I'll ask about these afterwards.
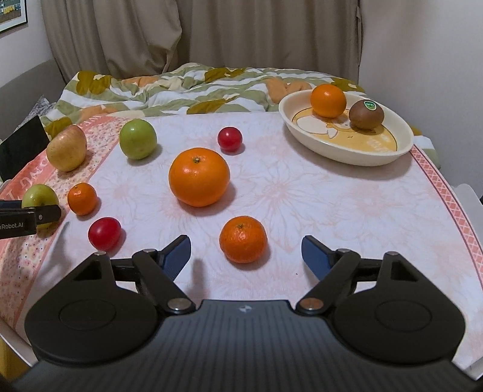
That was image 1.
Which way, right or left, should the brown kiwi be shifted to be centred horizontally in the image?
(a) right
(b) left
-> b
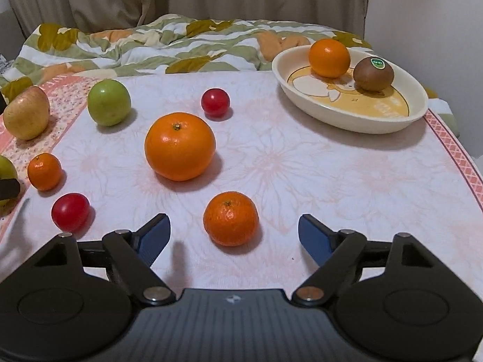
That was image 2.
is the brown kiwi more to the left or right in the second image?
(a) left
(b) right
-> b
